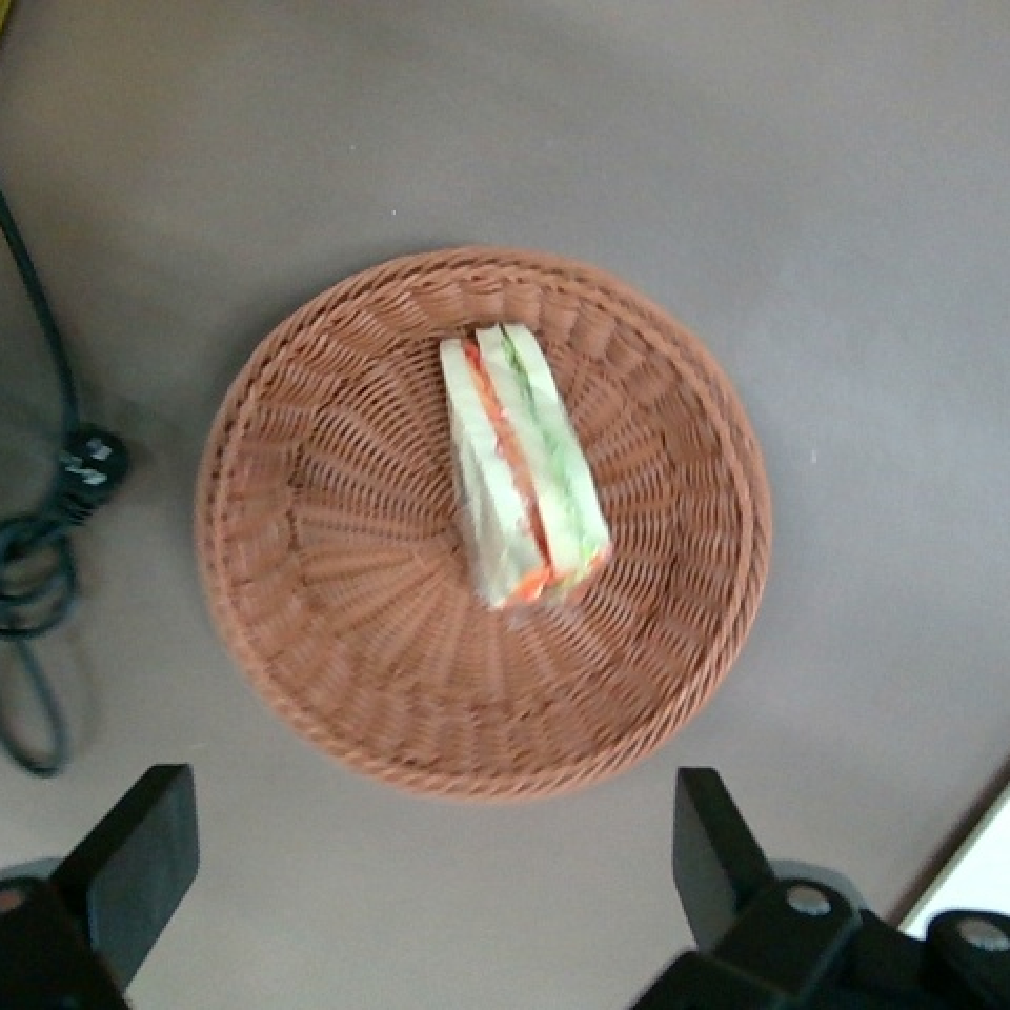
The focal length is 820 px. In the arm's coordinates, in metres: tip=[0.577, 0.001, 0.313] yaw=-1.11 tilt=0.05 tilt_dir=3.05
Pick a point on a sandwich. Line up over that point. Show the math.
Sandwich: pixel (535, 524)
Where the gripper would land: (485, 533)
Error right in the picture ≈ 0.022 m
Error up in the picture ≈ 0.008 m
Picture right, in the arm's axes = (cos(yaw), sin(yaw)) = (cos(-1.11), sin(-1.11)) = (0.445, -0.896)
Picture up, in the arm's axes = (-sin(yaw), cos(yaw)) = (0.896, 0.445)
Move = error right * picture right + error up * picture up = 0.022 * (0.445, -0.896) + 0.008 * (0.896, 0.445) = (0.017, -0.016) m
New position = tip + move = (0.577, 0.001) + (0.017, -0.016) = (0.594, -0.015) m
Distance to move = sqrt(0.017^2 + (-0.016)^2) = 0.023 m
Already lined up (within 0.02 m)? 0.023 >= 0.02, so no
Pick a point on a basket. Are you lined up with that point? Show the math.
Basket: pixel (350, 615)
Where the gripper would land: (485, 533)
Error right in the picture ≈ -0.083 m
Error up in the picture ≈ -0.068 m
Picture right, in the arm's axes = (cos(yaw), sin(yaw)) = (cos(-1.11), sin(-1.11)) = (0.445, -0.896)
Picture up, in the arm's axes = (-sin(yaw), cos(yaw)) = (0.896, 0.445)
Move = error right * picture right + error up * picture up = -0.083 * (0.445, -0.896) + (-0.068) * (0.896, 0.445) = (-0.098, 0.044) m
New position = tip + move = (0.577, 0.001) + (-0.098, 0.044) = (0.479, 0.045) m
Distance to move = sqrt((-0.098)^2 + 0.044^2) = 0.107 m
Lined up (within 0.02 m)? 0.107 >= 0.02, so no
